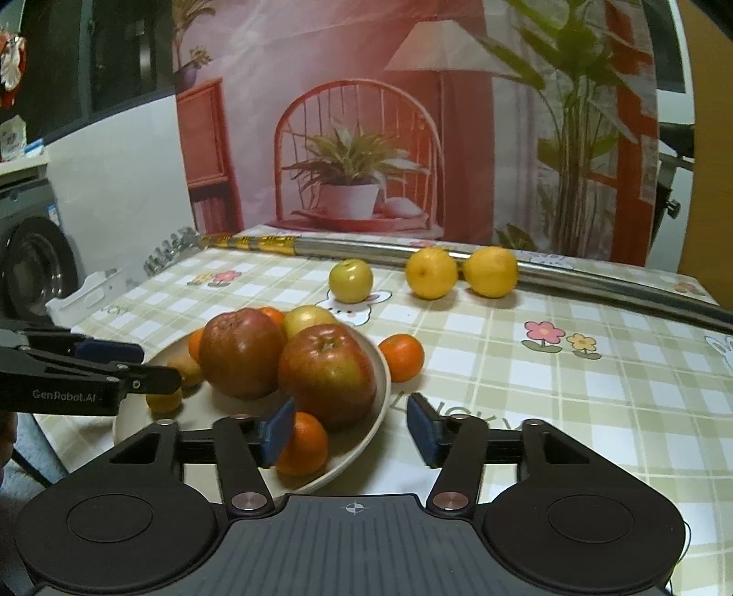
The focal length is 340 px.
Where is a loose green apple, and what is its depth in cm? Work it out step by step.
Location: (351, 281)
Edges: (350, 258), (350, 304)
Apparent span = 304 - 258 = 46 px
Real span: about 4.8 cm
Depth = focal length * real span / apparent span = 340 * 4.8 / 46 = 35.5 cm
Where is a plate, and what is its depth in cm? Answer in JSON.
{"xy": [383, 381], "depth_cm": 22.0}
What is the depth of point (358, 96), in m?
0.641
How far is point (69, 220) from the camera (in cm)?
111.3
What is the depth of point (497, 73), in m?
0.515
